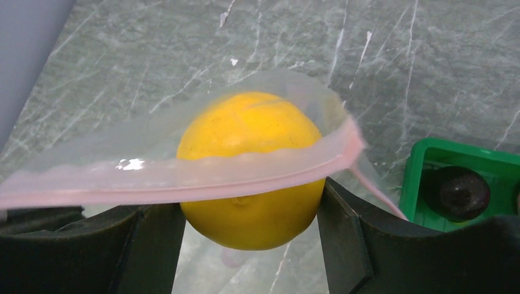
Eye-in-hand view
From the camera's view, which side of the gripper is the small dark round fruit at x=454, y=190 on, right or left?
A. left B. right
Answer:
B
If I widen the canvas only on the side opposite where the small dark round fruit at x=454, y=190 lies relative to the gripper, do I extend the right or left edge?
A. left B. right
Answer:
A
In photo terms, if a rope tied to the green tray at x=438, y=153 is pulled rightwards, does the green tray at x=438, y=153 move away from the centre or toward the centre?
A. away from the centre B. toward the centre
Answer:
A
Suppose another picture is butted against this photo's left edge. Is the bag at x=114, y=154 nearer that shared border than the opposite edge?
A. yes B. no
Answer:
A
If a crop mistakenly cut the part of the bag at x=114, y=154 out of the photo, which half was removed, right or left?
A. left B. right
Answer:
A
